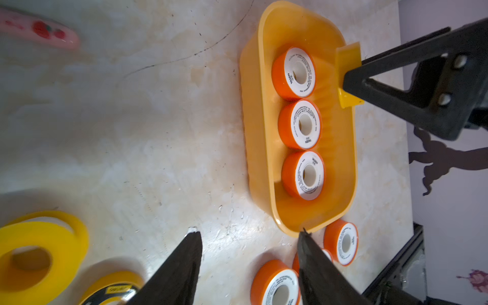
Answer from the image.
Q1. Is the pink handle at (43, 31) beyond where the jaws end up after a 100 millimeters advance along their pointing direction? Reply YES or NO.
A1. NO.

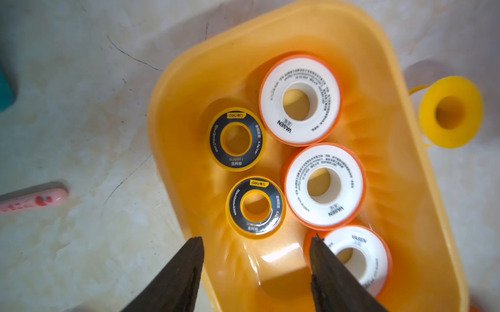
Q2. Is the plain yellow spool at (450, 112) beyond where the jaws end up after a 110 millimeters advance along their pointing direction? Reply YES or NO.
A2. NO.

